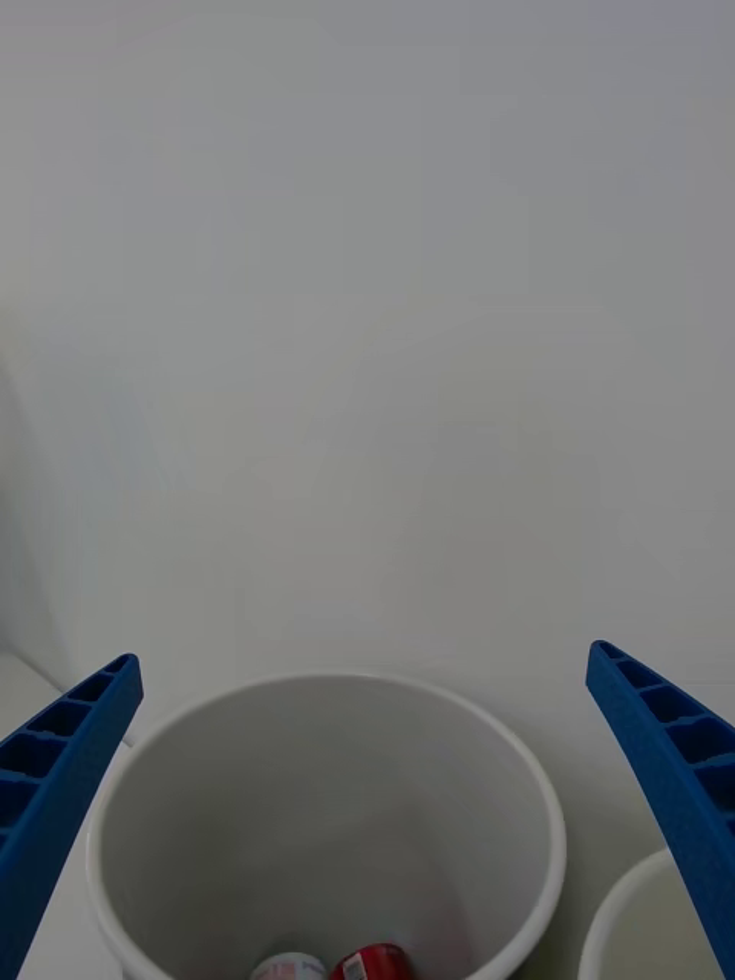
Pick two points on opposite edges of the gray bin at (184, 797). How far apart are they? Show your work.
True size ≈ 19.5 cm
Opposite edges: (92, 827), (564, 827)
Size in pixels = 564 - 92 = 472 px
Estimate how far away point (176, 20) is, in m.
0.389
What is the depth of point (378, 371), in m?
0.352
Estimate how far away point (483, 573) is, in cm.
33.6
